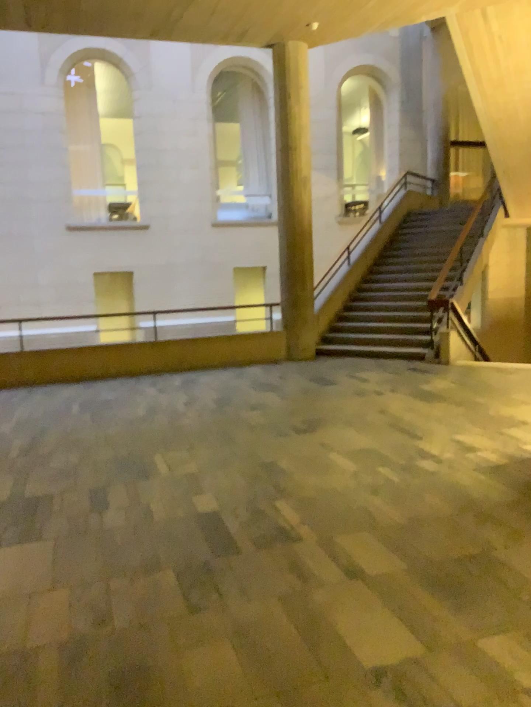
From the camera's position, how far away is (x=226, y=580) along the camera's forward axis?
290cm

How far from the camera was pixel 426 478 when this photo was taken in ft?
13.6

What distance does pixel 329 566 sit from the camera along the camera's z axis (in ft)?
9.82

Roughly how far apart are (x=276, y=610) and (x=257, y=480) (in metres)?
1.60

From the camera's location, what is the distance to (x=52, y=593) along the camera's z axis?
282 centimetres

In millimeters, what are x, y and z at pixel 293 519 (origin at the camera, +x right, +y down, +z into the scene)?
(173, 1045, 3559)

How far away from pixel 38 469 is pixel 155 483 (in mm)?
983

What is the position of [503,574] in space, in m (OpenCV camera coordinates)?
(1.15, 1.10, 2.85)

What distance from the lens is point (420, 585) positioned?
109 inches

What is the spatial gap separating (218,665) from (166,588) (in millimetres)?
633

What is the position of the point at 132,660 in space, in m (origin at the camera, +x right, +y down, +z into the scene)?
(-0.52, 1.24, 2.34)

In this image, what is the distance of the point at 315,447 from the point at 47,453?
2.20 m

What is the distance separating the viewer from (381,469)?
4.35 meters

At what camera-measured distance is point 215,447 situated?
4.94 metres

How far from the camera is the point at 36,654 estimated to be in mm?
2377

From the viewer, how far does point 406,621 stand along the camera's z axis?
2.52m
